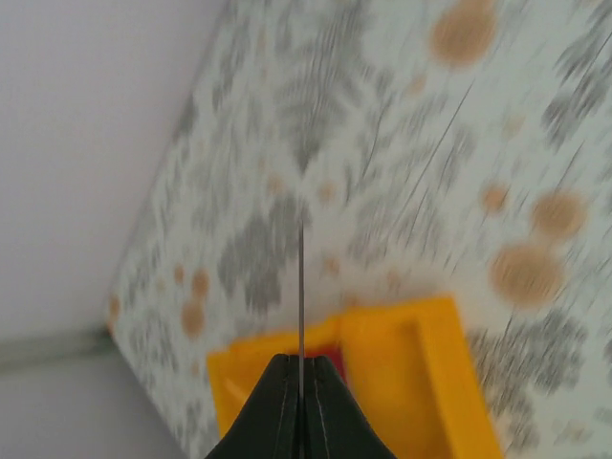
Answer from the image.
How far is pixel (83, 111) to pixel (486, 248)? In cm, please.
38.4 cm
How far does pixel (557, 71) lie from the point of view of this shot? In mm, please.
259 mm
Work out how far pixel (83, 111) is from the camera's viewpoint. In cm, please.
40.1 cm
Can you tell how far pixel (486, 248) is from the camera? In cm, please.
27.7 cm
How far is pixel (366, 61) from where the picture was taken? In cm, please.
33.8 cm
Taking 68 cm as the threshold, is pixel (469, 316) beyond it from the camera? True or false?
false
